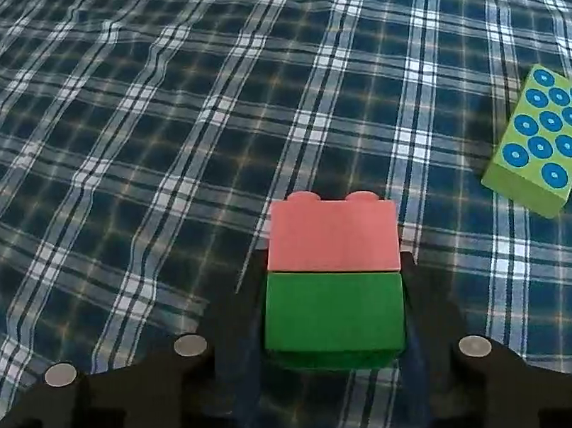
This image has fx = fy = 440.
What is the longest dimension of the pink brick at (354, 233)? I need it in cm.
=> About 3.1 cm.
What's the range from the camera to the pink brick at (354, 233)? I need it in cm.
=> The pink brick at (354, 233) sits about 10.4 cm away.
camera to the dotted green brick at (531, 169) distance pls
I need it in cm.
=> Looks like 13.5 cm.
